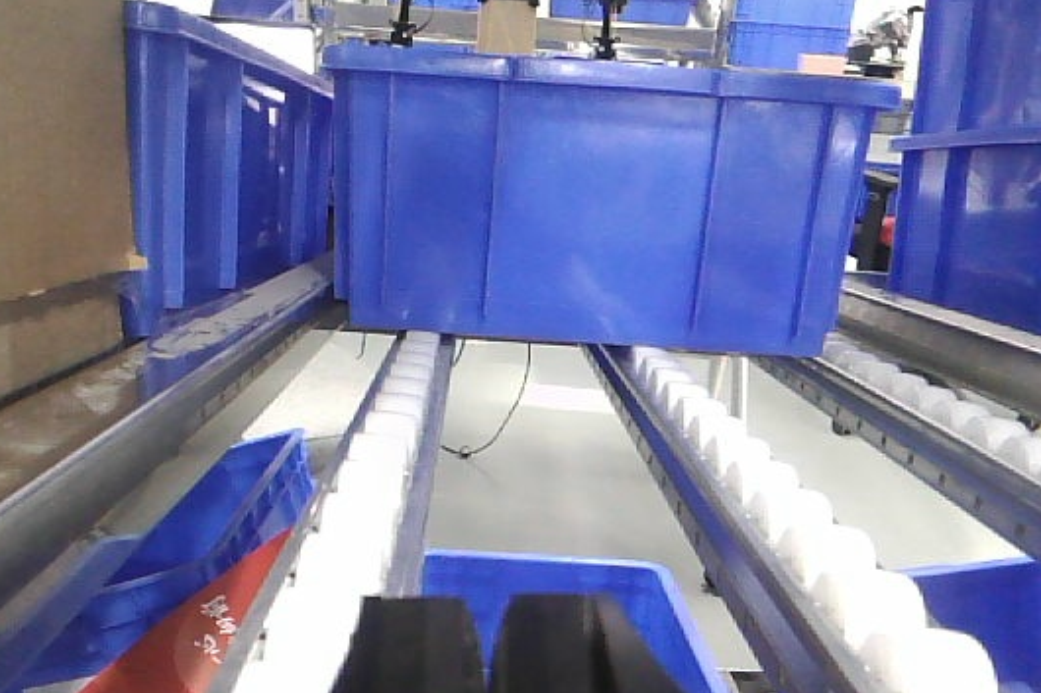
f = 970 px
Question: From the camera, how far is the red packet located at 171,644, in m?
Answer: ~0.799 m.

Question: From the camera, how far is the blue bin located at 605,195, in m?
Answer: ~0.614 m.

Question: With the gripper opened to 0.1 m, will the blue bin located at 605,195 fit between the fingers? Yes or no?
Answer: No.

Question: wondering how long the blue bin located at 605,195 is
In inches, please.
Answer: ~13.2 in.

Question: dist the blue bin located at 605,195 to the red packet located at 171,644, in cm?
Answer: ~50.4 cm.

